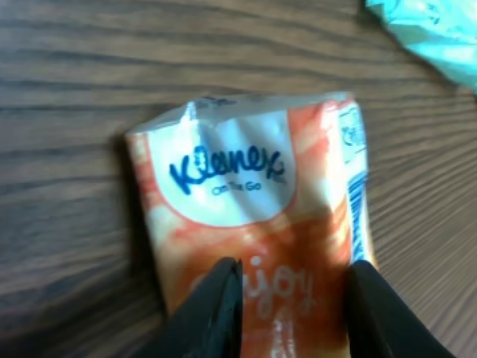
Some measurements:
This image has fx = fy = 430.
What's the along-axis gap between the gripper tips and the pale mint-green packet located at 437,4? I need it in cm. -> 13.2 centimetres.
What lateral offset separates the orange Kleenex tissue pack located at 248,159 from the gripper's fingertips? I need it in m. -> Left 0.011 metres.
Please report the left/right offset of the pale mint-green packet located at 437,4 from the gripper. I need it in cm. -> Right 6.3 centimetres.
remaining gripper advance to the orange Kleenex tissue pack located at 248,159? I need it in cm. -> 1.3 centimetres.
